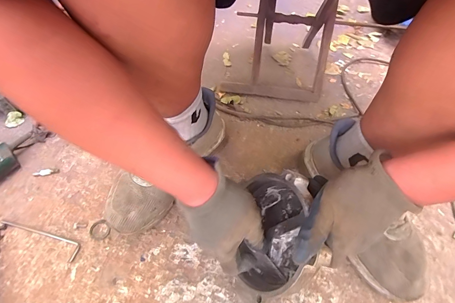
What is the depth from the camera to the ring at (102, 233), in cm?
49.4
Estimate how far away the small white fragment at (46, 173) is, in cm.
56.0
